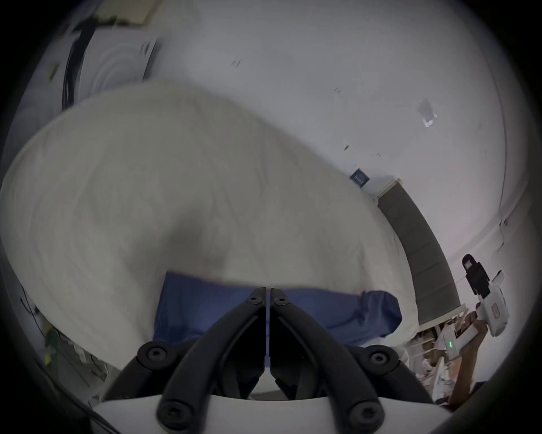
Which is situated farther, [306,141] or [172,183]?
[306,141]

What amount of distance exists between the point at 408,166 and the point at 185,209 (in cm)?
173.0

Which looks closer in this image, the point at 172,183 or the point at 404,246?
the point at 172,183

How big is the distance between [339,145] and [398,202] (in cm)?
69.1

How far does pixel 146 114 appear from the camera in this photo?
33.2 cm

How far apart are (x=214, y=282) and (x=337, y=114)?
3.921 feet

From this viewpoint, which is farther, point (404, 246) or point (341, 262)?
point (404, 246)

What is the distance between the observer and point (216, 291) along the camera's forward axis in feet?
0.72

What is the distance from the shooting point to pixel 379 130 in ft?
3.06

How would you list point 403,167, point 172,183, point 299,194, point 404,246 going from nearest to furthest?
point 172,183 < point 299,194 < point 404,246 < point 403,167

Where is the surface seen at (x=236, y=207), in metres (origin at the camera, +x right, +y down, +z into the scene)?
(-0.074, -0.022, 0.340)

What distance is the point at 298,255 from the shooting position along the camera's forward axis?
36.1cm

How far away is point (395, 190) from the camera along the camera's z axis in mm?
1133

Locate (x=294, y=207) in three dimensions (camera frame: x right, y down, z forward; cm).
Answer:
(6.7, -3.0, 46.1)

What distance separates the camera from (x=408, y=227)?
0.91 metres

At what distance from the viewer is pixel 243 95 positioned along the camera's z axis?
848mm

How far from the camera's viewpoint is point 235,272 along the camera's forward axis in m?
0.26

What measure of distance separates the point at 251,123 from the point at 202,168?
0.52m

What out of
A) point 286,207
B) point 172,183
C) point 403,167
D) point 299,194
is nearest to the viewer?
point 172,183

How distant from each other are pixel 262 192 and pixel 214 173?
0.430 ft

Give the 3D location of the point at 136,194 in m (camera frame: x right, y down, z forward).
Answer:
(-0.241, -0.041, 0.219)

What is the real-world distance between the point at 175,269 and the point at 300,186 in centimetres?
47.8

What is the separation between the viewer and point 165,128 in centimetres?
34.9
